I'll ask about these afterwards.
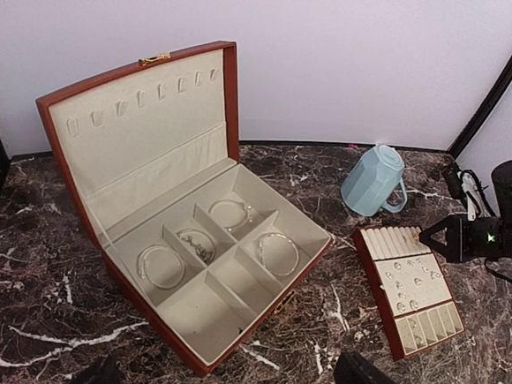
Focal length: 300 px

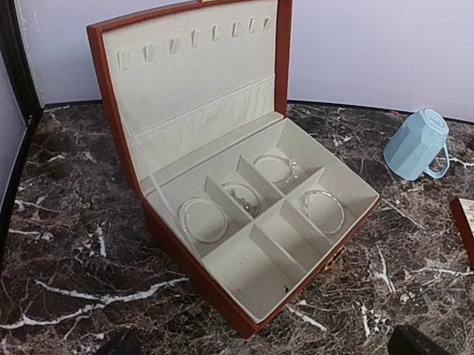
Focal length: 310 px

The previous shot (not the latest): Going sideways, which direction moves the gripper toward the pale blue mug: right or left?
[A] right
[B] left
A
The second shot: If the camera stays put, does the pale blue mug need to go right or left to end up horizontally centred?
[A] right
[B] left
B
